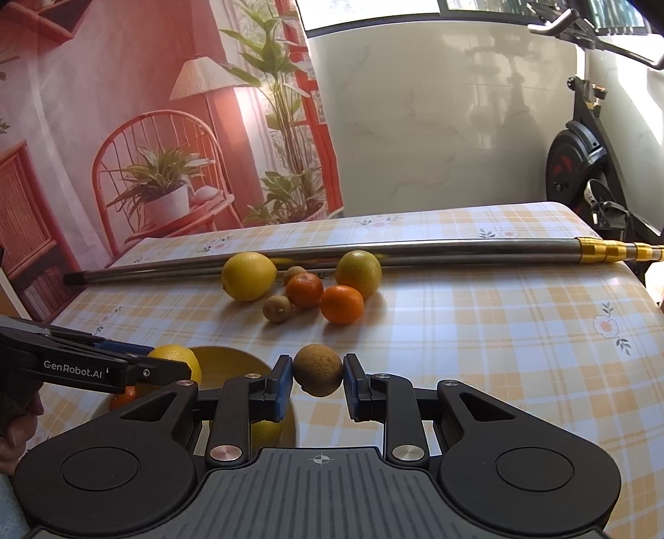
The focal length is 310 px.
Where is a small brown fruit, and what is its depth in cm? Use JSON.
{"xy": [316, 363], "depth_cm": 13.0}
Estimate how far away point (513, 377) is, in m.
0.192
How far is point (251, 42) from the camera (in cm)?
77.2
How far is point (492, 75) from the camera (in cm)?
91.1
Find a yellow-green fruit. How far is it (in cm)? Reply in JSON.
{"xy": [247, 274], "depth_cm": 32.4}
